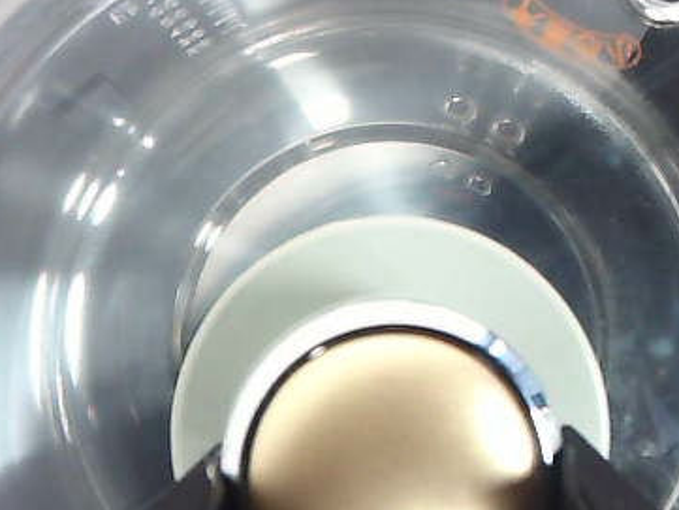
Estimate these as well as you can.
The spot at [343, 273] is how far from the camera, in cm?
14.1 centimetres
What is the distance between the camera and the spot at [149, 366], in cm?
25.8 centimetres
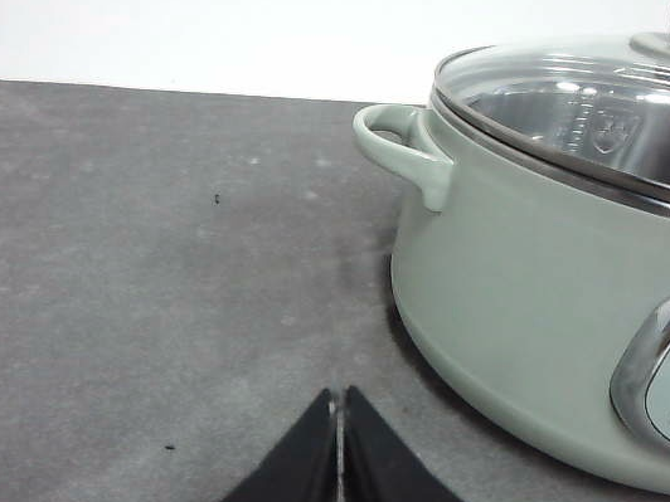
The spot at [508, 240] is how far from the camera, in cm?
22.0 centimetres
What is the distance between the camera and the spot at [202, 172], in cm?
50.9 centimetres
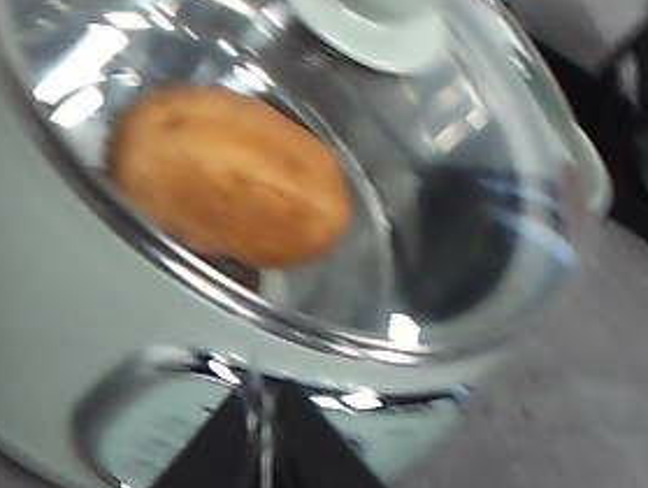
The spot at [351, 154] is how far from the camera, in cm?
47.9 centimetres
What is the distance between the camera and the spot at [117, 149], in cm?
37.3 centimetres
